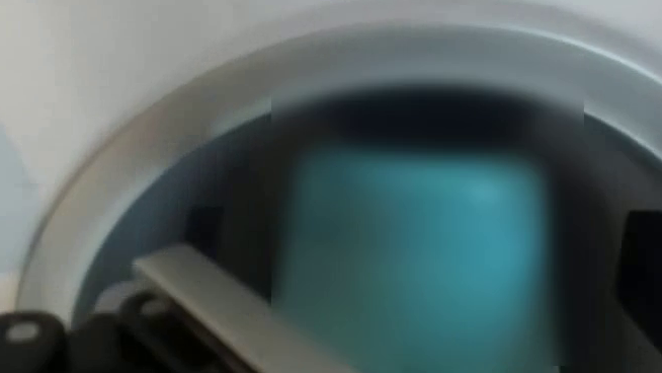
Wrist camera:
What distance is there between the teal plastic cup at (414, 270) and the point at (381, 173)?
The real-world distance between the teal plastic cup at (414, 270) and the point at (381, 173) is approximately 2.1 centimetres.
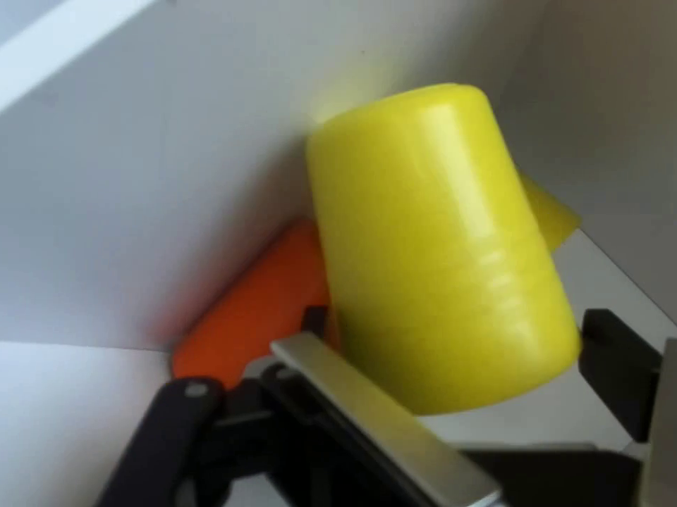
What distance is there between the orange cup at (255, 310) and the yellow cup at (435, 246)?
The real-world distance between the orange cup at (255, 310) and the yellow cup at (435, 246) is approximately 8.3 centimetres.
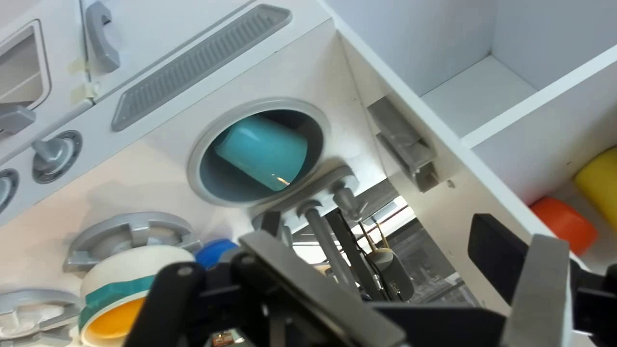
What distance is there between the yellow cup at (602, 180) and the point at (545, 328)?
The real-world distance between the yellow cup at (602, 180) and the point at (545, 328) is approximately 34.5 centimetres.
